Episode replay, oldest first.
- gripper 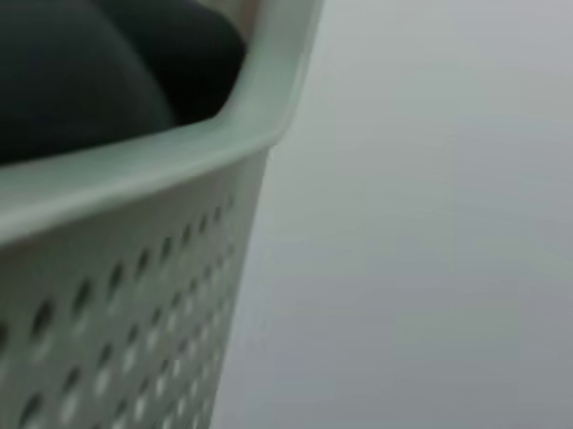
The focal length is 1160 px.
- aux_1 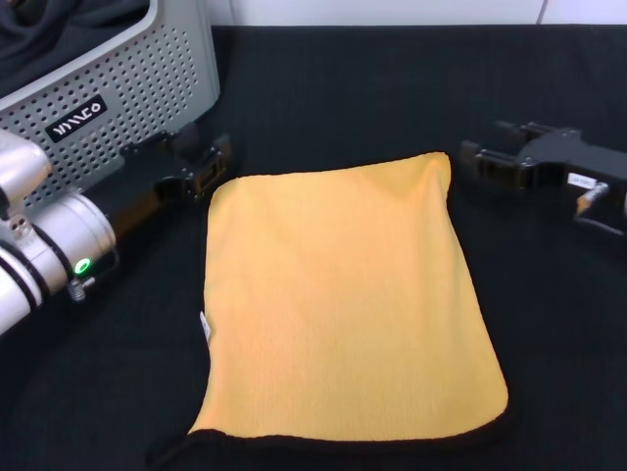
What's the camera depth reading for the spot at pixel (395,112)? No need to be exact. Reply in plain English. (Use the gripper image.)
The camera sees the spot at pixel (395,112) at a depth of 495 mm.
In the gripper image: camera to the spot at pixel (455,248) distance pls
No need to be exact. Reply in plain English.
The depth at the spot at pixel (455,248) is 531 mm.
